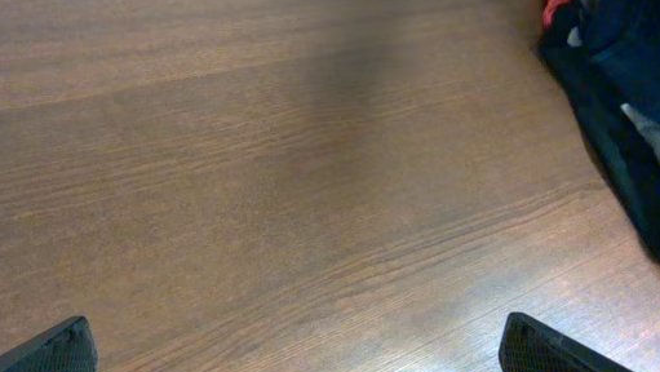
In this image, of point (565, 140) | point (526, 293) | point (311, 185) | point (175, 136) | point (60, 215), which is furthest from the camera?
point (565, 140)

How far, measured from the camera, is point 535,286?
1.642ft

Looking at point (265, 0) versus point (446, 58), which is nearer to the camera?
point (265, 0)

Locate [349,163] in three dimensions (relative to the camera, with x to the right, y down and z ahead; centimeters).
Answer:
(2.0, -2.5, 46.4)

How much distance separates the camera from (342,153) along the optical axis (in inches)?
18.35

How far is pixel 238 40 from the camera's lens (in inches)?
18.28

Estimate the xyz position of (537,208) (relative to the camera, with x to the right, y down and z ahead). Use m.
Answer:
(0.261, 0.029, 0.544)

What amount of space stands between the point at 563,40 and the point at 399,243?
0.44m

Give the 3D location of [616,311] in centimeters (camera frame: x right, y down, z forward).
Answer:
(35.2, 15.5, 53.4)

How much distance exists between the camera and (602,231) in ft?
1.88

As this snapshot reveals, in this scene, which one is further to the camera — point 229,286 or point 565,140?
point 565,140

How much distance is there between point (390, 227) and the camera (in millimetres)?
457

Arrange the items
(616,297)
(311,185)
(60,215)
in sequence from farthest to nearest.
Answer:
(616,297)
(311,185)
(60,215)

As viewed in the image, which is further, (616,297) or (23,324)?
(616,297)

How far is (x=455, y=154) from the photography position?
524 millimetres

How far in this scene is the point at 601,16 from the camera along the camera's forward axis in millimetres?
606

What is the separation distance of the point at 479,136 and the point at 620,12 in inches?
10.86

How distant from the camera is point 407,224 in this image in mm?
466

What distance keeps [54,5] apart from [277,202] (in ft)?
0.97

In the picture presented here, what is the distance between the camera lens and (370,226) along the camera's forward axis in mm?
448

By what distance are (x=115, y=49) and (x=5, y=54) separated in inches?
3.75

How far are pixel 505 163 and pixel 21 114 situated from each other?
53.7cm

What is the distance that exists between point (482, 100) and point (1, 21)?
0.55 metres
